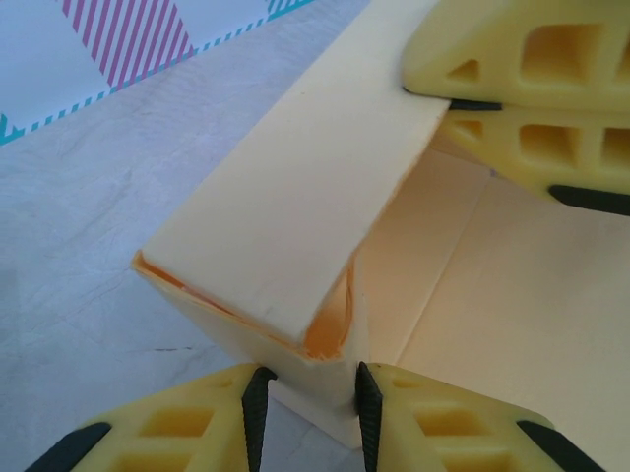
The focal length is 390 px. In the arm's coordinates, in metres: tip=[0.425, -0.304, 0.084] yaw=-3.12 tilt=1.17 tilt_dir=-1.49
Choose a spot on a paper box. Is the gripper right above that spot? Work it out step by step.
Paper box: pixel (295, 226)
Spot straight below the gripper: (312, 383)
Offset right in the image ≈ 0.004 m
Offset up in the image ≈ 0.012 m
Image right, in the arm's axes = (cos(yaw), sin(yaw)) = (cos(-3.12), sin(-3.12)) = (-1.000, -0.022)
Image up, in the arm's axes = (-sin(yaw), cos(yaw)) = (0.022, -1.000)
Move = offset right × image right + offset up × image up = 0.004 × (-1.000, -0.022) + 0.012 × (0.022, -1.000) = (-0.004, -0.012) m
Target = tip + move = (0.425, -0.304) + (-0.004, -0.012) = (0.421, -0.316) m
Distance to move = √((-0.004)² + (-0.012)²) = 0.013 m
Lined up (within 0.02 m)? 0.013 < 0.02, so yes
